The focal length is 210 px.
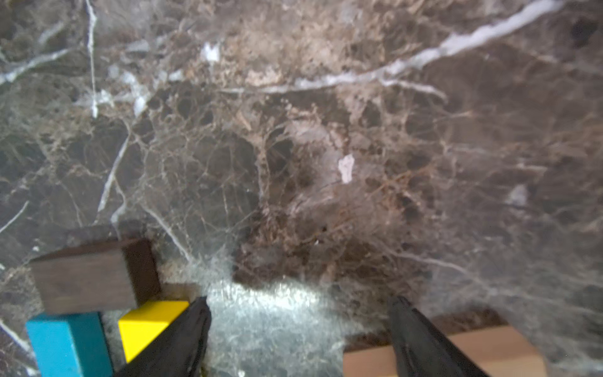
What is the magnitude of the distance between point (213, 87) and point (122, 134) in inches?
2.17

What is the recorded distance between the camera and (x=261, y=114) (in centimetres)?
9.5

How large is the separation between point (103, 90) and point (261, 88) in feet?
0.27

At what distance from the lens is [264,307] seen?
0.354ft

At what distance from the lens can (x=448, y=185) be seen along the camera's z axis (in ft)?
0.29

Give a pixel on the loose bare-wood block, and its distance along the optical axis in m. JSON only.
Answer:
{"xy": [496, 351], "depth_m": 0.082}

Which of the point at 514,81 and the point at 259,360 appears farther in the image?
the point at 259,360

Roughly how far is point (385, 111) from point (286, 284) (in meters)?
0.09

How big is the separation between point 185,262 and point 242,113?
0.08 metres

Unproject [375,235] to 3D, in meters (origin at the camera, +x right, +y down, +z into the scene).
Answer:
(0.034, 0.019, 0.095)

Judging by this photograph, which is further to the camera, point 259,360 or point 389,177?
point 259,360

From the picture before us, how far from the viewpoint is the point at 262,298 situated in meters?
0.11

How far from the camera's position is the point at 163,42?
0.10 m

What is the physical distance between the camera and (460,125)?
0.274 feet

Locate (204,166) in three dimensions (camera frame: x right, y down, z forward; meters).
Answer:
(-0.046, -0.010, 0.103)

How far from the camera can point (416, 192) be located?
0.293 feet

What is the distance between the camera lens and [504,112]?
0.08 meters
